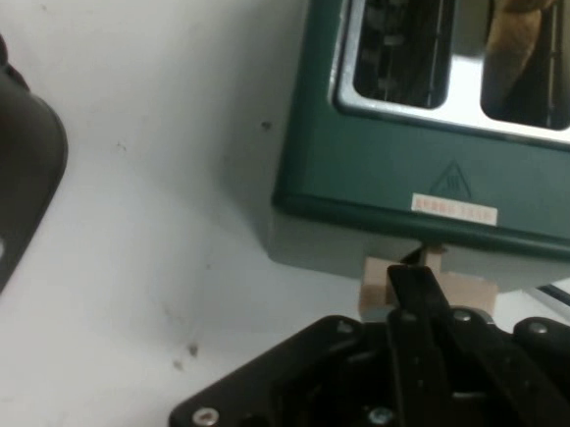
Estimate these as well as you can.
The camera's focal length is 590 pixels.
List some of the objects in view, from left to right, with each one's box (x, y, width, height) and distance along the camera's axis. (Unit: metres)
dark gray plastic object: [0, 36, 68, 255]; 0.322 m
bread slice: [482, 10, 60, 103]; 0.220 m

